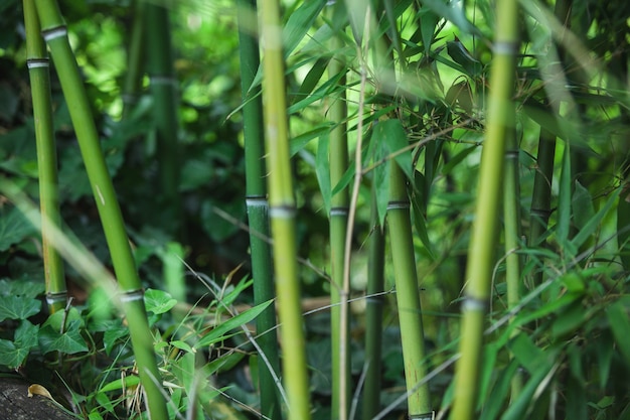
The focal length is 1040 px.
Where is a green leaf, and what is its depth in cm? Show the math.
Location: (565, 203)
Edges: (566, 144), (568, 255)
Apparent size = sqrt((568 - 566)**2 + (255 - 144)**2) = 111 px
Actual size ~ 14.1 cm
Depth = focal length * actual size / apparent size = 1040 * 14.1 / 111 = 132.1 cm
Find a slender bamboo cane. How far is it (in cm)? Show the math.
Location: (511, 237)
Edges: (509, 130), (515, 398)
Apparent size = sqrt((515 - 509)**2 + (398 - 130)**2) = 268 px
Actual size ~ 36.8 cm
Depth = focal length * actual size / apparent size = 1040 * 36.8 / 268 = 142.8 cm
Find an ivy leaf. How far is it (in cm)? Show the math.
Location: (62, 339)
Edges: (39, 339), (84, 339)
Apparent size = 84 - 39 = 45 px
Actual size ~ 6.6 cm
Depth = focal length * actual size / apparent size = 1040 * 6.6 / 45 = 152.5 cm
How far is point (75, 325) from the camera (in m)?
1.56
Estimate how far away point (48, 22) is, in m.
1.36
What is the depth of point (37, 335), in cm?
155.8
